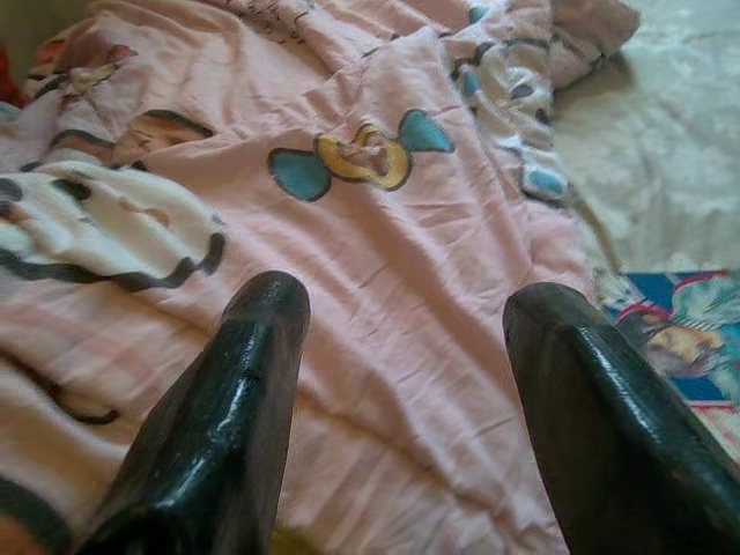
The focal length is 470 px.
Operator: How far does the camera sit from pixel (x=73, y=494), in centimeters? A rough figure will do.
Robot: 17 cm from the camera.
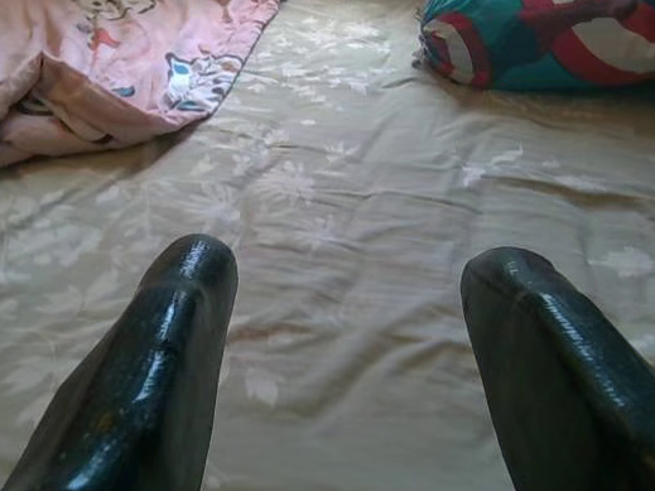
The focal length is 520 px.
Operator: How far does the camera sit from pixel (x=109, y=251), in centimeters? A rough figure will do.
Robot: 53 cm from the camera.
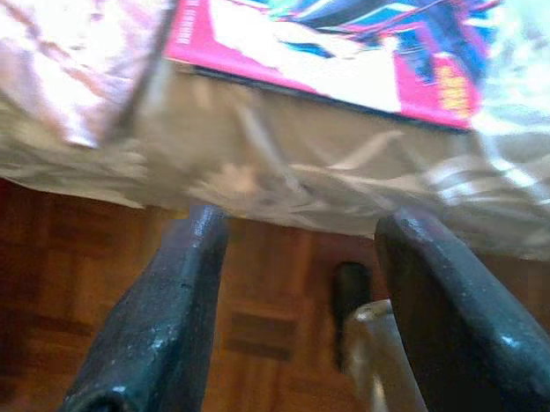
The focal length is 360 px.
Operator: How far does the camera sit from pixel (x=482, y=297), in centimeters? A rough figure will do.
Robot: 6 cm from the camera.
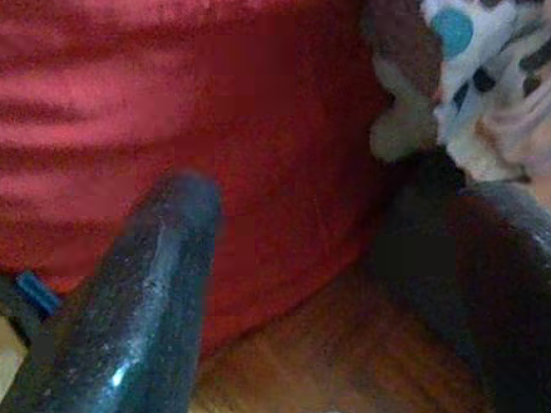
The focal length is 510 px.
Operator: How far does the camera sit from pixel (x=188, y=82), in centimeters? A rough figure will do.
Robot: 27 cm from the camera.
